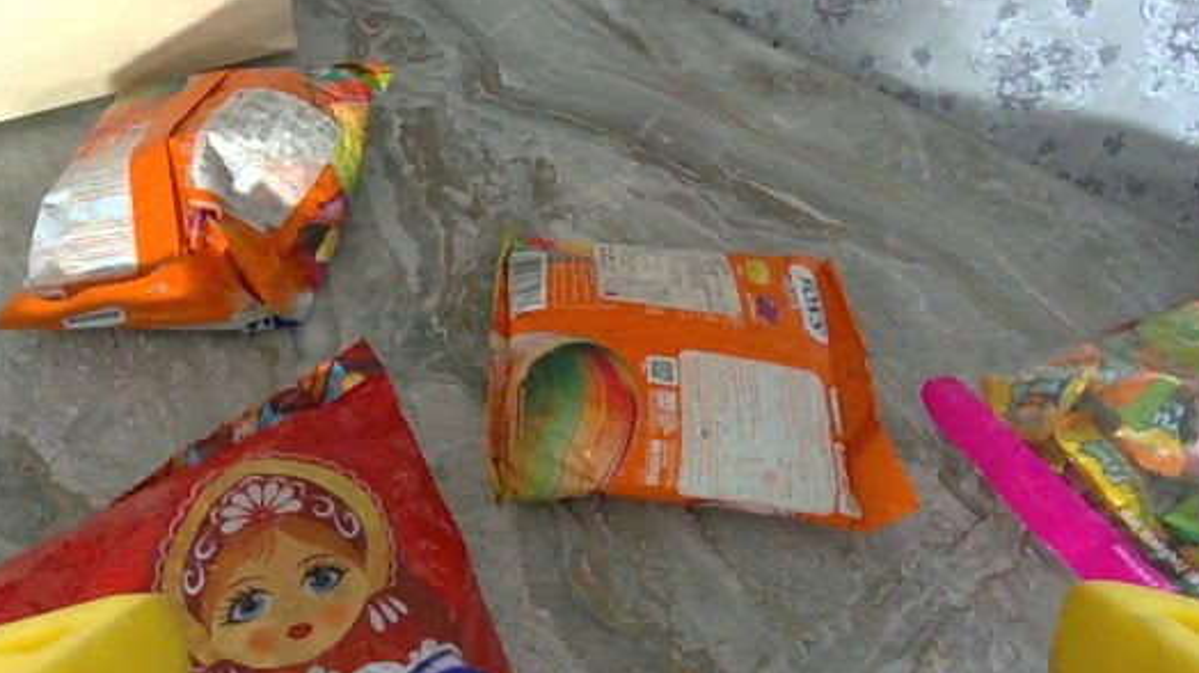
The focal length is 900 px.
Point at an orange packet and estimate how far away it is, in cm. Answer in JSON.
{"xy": [678, 408], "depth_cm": 33.0}
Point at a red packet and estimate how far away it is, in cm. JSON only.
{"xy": [335, 660], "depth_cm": 24.3}
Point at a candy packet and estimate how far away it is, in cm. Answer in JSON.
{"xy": [1181, 454], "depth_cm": 34.0}
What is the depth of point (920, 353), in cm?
40.6
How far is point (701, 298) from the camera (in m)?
0.367
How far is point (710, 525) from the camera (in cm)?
34.2
